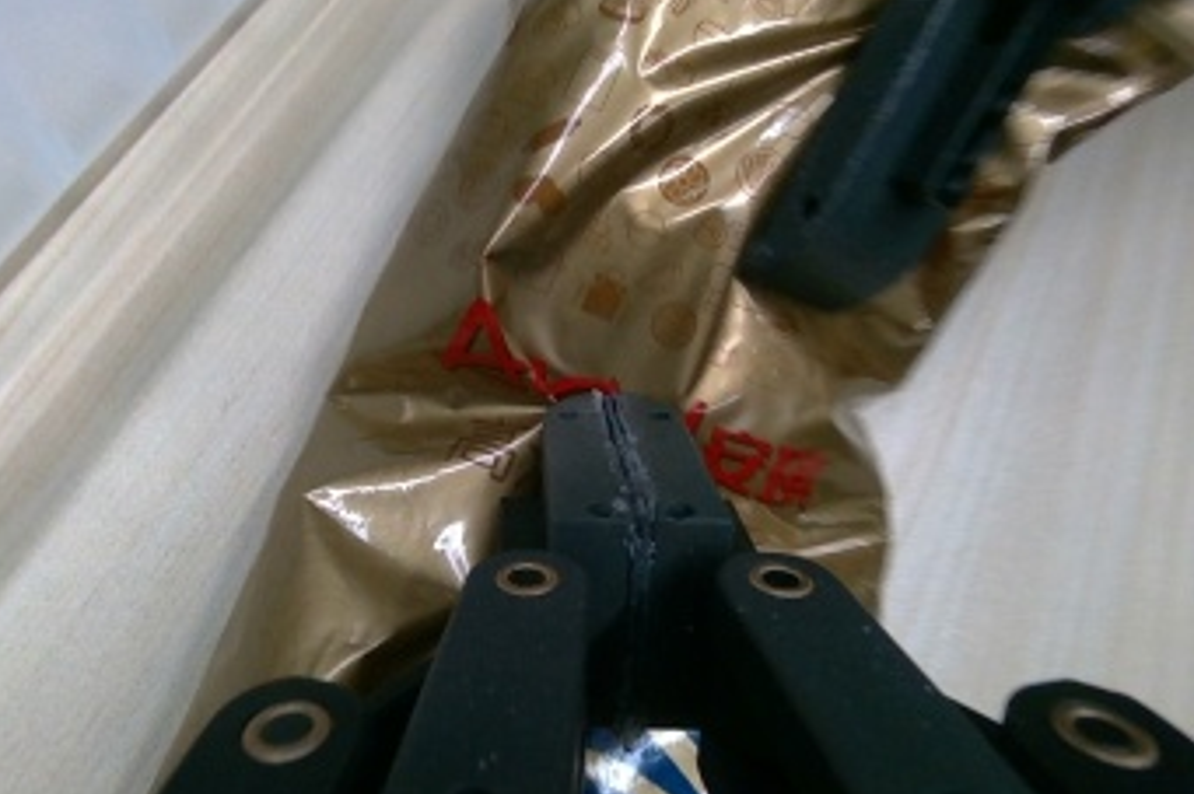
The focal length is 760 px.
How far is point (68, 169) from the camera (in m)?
0.134
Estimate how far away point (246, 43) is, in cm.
15.0
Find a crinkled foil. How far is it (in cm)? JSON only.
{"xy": [656, 99], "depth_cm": 9.4}
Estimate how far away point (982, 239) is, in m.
0.099
